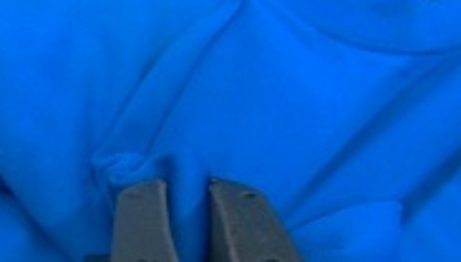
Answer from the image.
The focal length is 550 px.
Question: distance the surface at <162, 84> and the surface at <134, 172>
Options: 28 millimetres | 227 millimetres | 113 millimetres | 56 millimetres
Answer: 28 millimetres

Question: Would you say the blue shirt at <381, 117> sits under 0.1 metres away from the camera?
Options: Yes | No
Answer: No

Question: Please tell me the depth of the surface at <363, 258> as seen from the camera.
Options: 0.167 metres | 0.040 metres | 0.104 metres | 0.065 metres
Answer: 0.104 metres

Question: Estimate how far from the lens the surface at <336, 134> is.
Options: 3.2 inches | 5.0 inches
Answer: 5.0 inches

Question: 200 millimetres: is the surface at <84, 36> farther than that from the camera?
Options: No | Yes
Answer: No

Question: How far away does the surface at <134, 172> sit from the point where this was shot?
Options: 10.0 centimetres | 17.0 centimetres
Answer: 10.0 centimetres

